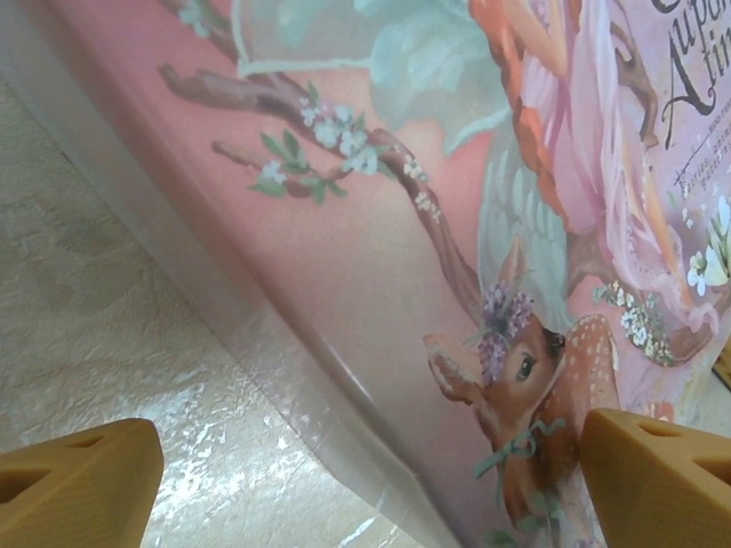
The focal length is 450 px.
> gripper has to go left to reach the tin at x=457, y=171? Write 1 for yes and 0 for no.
0
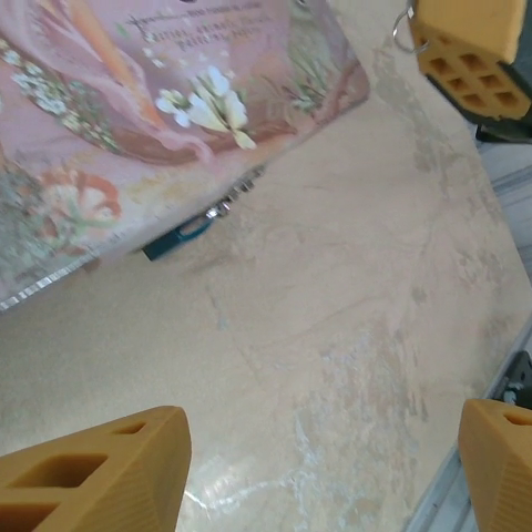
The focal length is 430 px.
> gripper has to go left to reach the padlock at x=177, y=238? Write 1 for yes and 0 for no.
1
